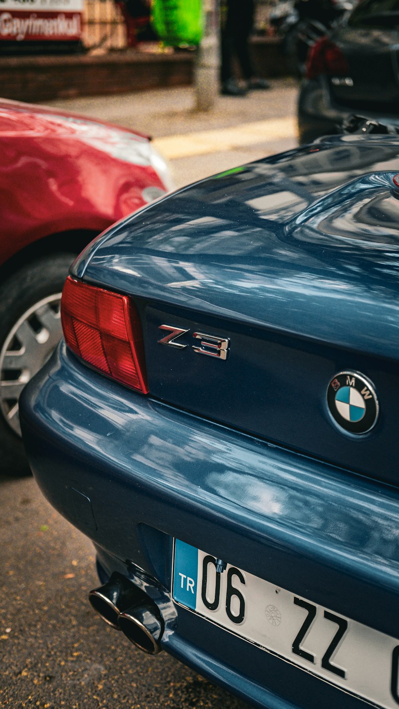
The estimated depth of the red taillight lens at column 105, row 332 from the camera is 1.97m.
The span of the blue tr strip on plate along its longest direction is 0.11m.
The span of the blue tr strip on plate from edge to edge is 0.04m.
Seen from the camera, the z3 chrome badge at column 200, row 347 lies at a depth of 1.81m.
